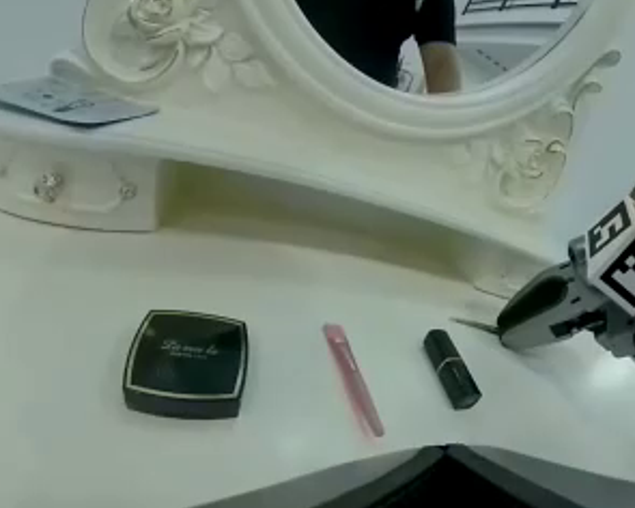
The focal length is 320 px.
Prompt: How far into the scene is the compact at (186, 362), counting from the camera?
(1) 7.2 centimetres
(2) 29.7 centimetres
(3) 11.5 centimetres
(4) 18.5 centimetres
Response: 4

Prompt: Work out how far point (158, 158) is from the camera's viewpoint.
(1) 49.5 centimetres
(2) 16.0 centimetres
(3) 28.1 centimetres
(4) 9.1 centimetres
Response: 3

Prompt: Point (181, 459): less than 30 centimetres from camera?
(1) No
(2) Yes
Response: 2

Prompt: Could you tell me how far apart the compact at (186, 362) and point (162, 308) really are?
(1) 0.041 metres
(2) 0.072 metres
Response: 2

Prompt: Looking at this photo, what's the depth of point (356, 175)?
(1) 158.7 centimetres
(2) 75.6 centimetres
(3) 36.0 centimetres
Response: 3

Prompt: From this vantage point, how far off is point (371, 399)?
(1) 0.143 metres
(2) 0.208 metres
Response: 2

